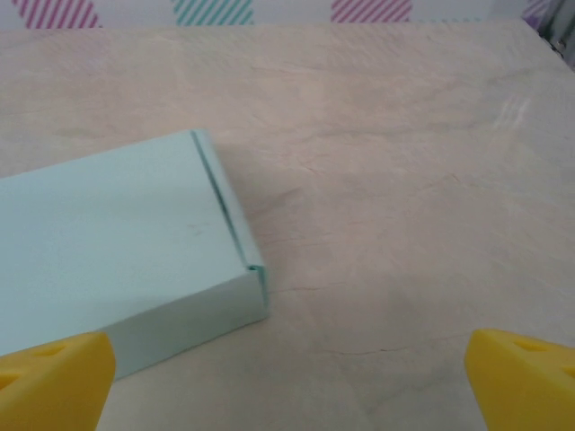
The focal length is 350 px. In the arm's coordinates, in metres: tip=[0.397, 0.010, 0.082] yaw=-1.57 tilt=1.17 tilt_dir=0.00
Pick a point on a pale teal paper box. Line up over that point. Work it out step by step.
Pale teal paper box: at (128, 242)
Going straight down, the gripper lands at: (290, 411)
Error right in the picture ≈ -0.068 m
Error up in the picture ≈ 0.057 m
Picture right, in the arm's axes = (cos(yaw), sin(yaw)) = (cos(-1.57), sin(-1.57)) = (0.001, -1.000)
Picture up, in the arm's axes = (-sin(yaw), cos(yaw)) = (1.000, 0.001)
Move = error right * picture right + error up * picture up = -0.068 * (0.001, -1.000) + 0.057 * (1.000, 0.001) = (0.057, 0.068) m
New position = tip + move = (0.397, 0.010) + (0.057, 0.068) = (0.454, 0.078) m
Distance to move = sqrt(0.057^2 + 0.068^2) = 0.089 m
Lined up already (within 0.02 m)? 0.089 >= 0.02, so no
